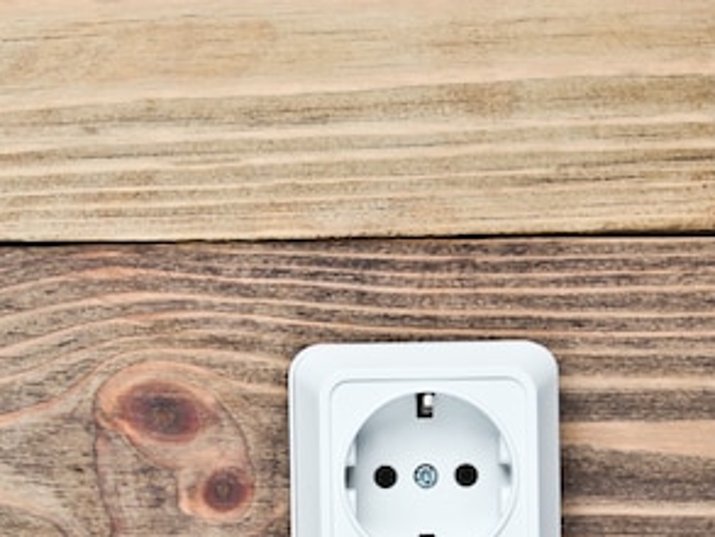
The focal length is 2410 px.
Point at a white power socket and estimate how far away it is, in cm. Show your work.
Pixel: (425, 474)
Opposite edges: (291, 474), (560, 477)
Span in pixels = √((560 − 291)² + (477 − 474)²) = 269 px
Real span ≈ 6.8 cm
Depth = focal length × real span / span in pixels = 2410 × 6.8 / 269 = 60.9 cm
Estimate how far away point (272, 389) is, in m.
0.622
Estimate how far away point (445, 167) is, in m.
0.623
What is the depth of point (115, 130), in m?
0.622
